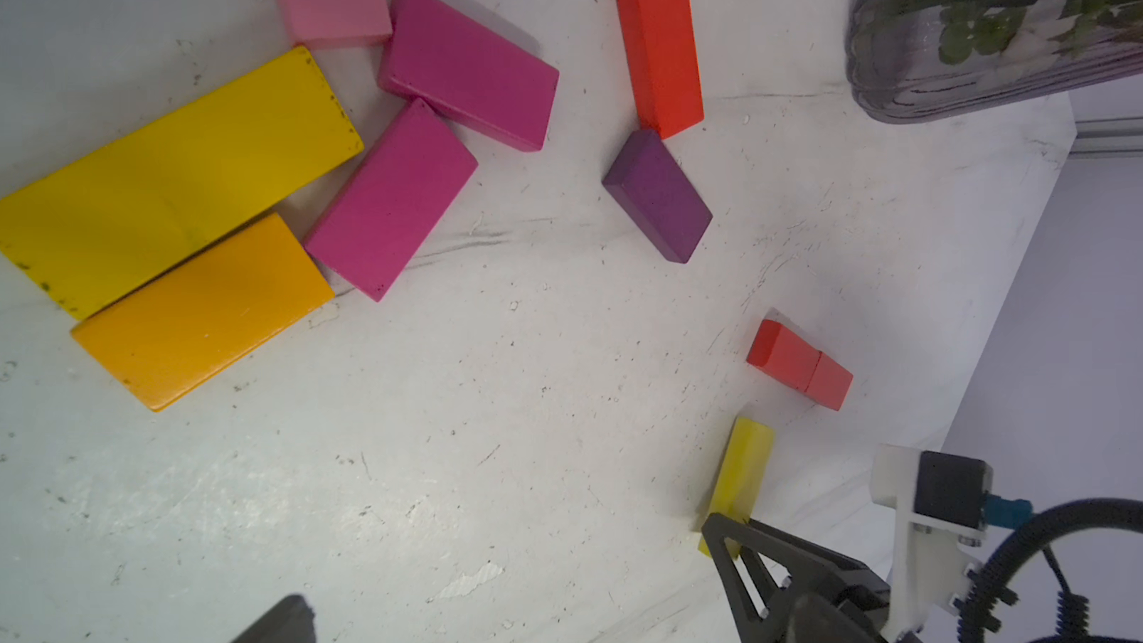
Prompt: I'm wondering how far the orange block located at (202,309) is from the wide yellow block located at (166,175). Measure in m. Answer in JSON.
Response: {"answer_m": 0.034}

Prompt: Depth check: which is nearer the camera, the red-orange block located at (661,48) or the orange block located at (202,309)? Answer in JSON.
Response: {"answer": "orange block"}

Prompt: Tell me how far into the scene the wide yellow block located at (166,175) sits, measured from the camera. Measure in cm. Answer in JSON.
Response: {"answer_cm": 12.8}

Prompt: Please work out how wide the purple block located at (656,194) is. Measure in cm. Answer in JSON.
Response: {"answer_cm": 3.3}

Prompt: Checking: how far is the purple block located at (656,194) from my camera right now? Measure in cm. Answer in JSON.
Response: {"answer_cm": 22.1}

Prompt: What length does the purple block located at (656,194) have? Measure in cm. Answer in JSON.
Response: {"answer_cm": 5.9}

